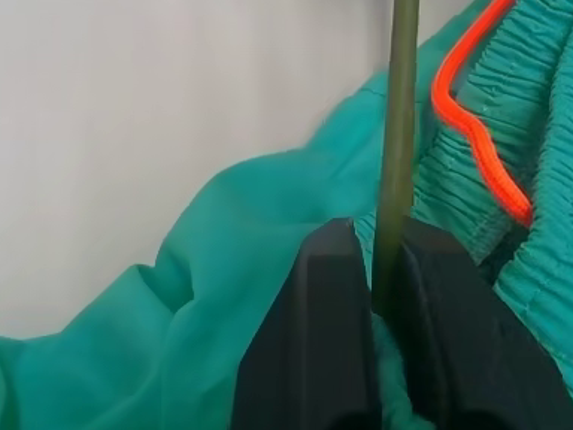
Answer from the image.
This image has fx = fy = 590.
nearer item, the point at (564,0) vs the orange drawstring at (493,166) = orange drawstring at (493,166)
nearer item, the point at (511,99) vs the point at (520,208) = point at (520,208)
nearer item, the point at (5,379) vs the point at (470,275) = point at (470,275)
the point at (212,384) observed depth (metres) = 0.09
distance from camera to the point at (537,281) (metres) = 0.09
